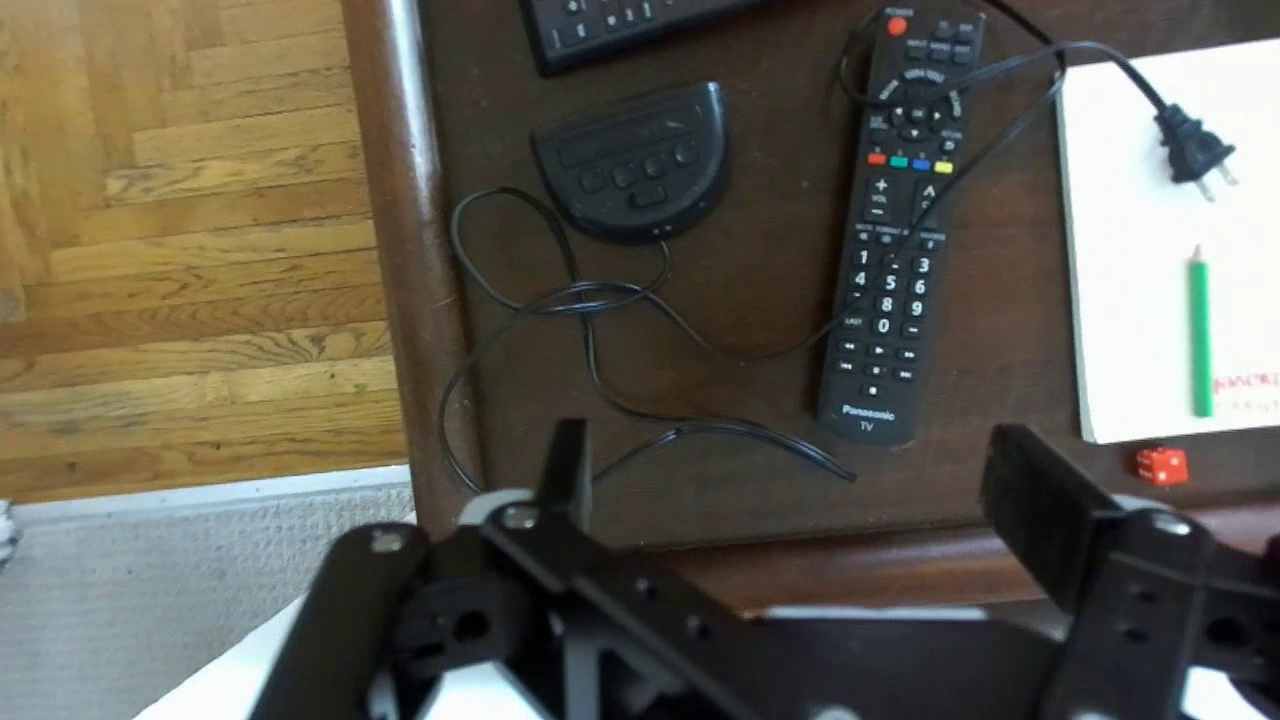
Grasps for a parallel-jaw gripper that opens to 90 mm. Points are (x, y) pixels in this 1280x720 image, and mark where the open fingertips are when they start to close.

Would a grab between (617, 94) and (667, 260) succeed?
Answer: Yes

